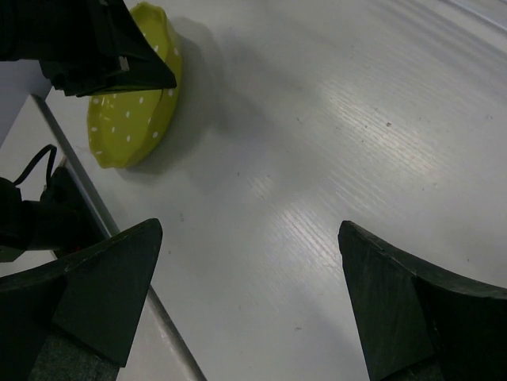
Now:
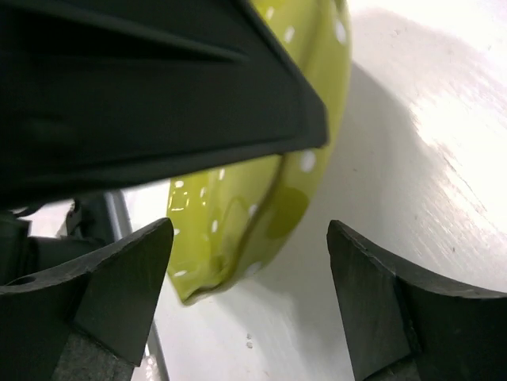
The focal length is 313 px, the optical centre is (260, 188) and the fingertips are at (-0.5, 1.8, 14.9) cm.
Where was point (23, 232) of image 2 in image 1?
[20, 199]
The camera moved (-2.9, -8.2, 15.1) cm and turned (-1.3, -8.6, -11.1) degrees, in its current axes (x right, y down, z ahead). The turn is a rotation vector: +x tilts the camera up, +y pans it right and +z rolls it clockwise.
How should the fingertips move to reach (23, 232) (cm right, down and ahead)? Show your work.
In image 1: (20, 199)
Lens distortion: small
With the camera's turn undone = (20, 199) rotated by (1.3, 8.6, 11.1) degrees = (90, 153)
Shift in y = 153 - 232 = -79 px
Pixels from centre = 153 - 188 = -35 px
Depth = (focal length * move down - pixels from centre * move ahead) / shift = (313 * (-8.2) - (-35) * 15.1) / (-79) = (-2566.6 - (-528.5)) / (-79) = -2038.1 / (-79) = 25.8 cm
Right of the camera ~ -19.8 cm
Down from the camera ~ 3.7 cm
From the fingertips = (right, down, depth) - fingertips = (-19.8, 3.7, 25.8) - (-0.5, 1.8, 14.9) = (-19.3, 1.9, 10.9) cm
Between the fingers? no
